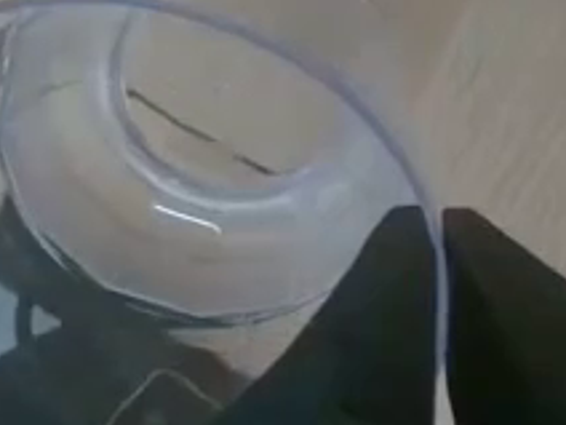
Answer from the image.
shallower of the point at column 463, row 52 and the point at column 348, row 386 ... The point at column 348, row 386
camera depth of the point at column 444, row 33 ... 21.0 centimetres
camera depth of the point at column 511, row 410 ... 7.3 centimetres
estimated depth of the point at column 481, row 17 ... 20.4 centimetres
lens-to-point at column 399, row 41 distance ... 21.5 centimetres
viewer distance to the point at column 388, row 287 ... 8.1 centimetres
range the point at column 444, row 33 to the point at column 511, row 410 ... 15.1 centimetres
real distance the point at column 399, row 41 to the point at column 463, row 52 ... 1.6 centimetres
